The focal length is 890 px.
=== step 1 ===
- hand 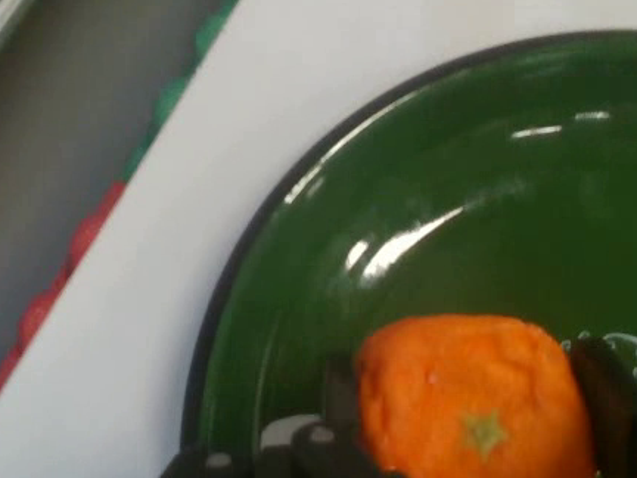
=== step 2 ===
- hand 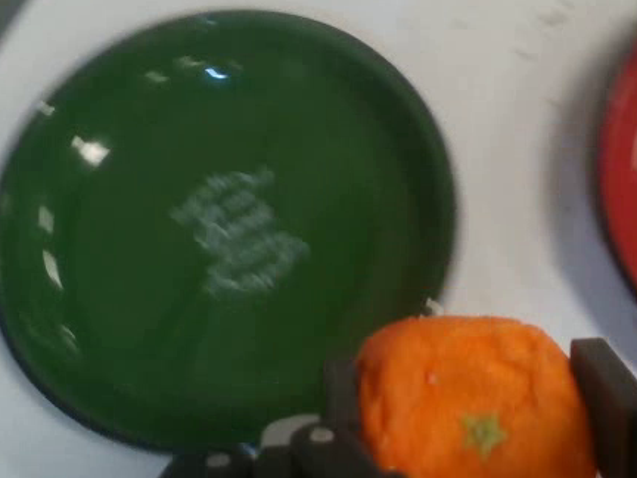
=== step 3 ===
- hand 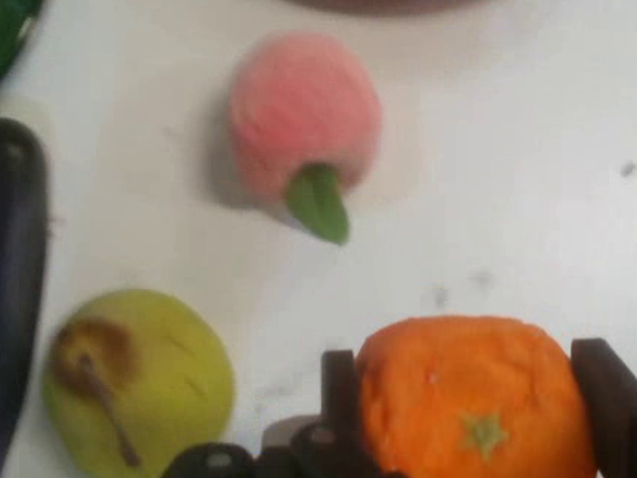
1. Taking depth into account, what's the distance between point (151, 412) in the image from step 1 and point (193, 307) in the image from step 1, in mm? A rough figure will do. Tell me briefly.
Looks like 33 mm.
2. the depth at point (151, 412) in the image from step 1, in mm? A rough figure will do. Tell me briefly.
Depth: 255 mm.
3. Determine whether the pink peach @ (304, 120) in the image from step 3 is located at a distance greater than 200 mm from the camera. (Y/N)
Y.
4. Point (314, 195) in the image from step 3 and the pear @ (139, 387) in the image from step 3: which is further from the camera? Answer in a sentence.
Point (314, 195) in the image from step 3 is further.
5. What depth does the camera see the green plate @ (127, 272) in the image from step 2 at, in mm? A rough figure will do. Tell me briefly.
Somewhere near 436 mm.
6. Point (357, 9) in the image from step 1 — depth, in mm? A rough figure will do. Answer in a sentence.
It's roughly 298 mm from the lens.
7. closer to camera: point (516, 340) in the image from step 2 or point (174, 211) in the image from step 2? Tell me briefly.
Point (516, 340) in the image from step 2.
